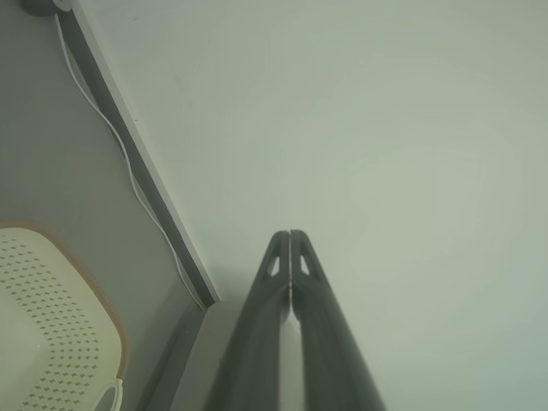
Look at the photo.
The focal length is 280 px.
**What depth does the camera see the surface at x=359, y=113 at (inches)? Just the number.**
23.6

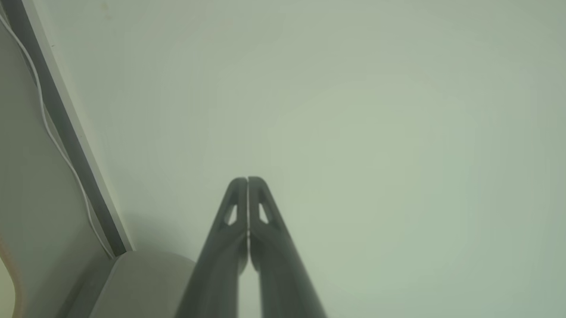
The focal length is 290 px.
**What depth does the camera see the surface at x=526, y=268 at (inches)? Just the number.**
36.1

